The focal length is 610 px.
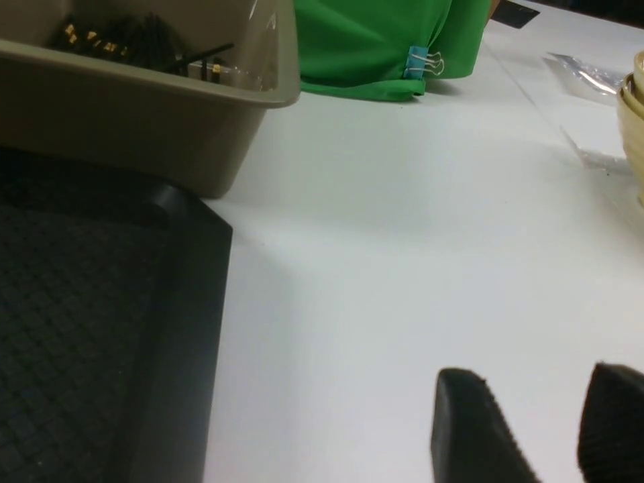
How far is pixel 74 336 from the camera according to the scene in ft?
0.971

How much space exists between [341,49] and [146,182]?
0.324 metres

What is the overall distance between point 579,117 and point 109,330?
0.683 meters

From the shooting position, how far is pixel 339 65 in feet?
2.132

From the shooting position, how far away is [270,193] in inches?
18.08

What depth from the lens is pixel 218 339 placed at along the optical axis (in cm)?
29.9

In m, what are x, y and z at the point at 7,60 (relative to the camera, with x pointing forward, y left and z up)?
(0.340, 0.175, 0.101)

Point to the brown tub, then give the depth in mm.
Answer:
[107,121], 374 mm

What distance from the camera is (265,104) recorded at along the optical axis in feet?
1.184

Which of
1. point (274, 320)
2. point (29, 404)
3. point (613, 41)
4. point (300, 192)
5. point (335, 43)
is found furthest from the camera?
point (613, 41)

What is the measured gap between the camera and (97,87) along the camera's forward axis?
0.353 meters

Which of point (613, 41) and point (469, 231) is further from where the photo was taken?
point (613, 41)

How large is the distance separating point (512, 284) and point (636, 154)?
204 millimetres

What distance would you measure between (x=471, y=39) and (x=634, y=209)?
0.816 ft

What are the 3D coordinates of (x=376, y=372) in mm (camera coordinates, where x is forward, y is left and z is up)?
(332, -30, -72)

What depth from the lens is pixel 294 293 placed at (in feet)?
1.215

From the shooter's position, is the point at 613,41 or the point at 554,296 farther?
the point at 613,41

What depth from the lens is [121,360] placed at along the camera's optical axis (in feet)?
0.955

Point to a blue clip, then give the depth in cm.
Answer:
(416,62), 66.5 cm
